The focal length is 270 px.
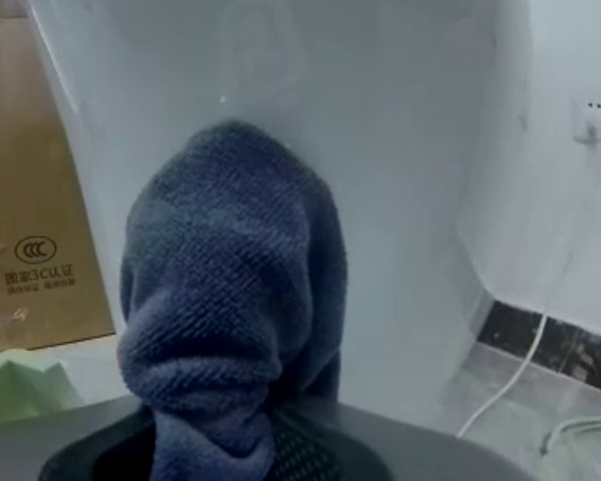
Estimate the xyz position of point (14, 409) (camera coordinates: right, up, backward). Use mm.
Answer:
(-244, -155, -121)

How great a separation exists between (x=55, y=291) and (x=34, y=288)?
0.113 feet

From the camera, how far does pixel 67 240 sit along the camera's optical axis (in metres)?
0.30

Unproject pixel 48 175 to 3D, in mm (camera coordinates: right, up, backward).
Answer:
(-352, 105, -269)

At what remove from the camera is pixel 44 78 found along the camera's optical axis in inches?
9.33

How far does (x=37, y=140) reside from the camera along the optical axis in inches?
9.79

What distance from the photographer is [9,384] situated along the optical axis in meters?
0.12

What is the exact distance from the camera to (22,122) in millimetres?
227

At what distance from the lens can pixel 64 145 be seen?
0.28 meters

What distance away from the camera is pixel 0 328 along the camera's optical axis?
227 millimetres

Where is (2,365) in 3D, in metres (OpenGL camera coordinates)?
(-0.247, -0.109, -0.121)

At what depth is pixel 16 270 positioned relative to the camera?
9.69 inches

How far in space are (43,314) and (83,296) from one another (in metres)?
0.07

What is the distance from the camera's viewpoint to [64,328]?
30.8 centimetres

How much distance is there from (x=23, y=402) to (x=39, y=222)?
0.26 metres
